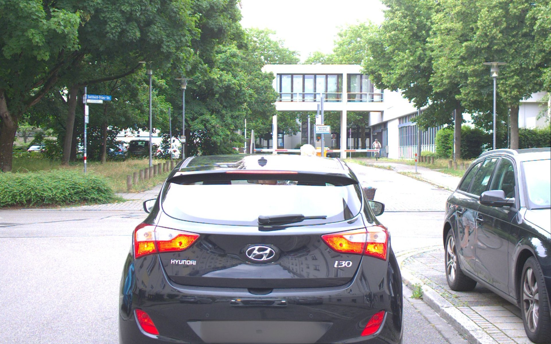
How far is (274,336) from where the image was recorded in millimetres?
5698

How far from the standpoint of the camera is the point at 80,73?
36129 mm

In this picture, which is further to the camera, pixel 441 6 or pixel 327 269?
pixel 441 6

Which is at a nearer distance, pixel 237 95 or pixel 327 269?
pixel 327 269

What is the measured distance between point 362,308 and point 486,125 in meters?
52.3

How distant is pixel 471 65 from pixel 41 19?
2285 centimetres

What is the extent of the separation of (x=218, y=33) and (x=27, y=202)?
14244mm

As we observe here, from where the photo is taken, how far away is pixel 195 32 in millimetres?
31578

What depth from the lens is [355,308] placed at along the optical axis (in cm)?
570

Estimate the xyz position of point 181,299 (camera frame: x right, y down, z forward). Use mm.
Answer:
(-535, 753, 5694)

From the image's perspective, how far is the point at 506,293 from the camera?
8257 mm

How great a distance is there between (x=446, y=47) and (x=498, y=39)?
17.7 feet

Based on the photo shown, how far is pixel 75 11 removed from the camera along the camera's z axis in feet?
95.1

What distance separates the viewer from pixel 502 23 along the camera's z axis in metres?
42.5

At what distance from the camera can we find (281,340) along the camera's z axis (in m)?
5.64

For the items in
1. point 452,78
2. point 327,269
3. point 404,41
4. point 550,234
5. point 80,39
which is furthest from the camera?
point 404,41

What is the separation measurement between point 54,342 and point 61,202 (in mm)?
18081

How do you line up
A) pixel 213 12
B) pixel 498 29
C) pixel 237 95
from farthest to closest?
pixel 237 95
pixel 498 29
pixel 213 12

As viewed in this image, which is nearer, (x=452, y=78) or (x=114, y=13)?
(x=114, y=13)

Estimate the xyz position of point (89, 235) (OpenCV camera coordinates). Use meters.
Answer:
(-3.24, 1.17, 17.23)

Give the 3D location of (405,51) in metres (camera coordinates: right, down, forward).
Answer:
(6.60, -5.84, 49.23)

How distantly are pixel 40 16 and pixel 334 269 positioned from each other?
2351 centimetres

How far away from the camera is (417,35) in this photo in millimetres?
49276
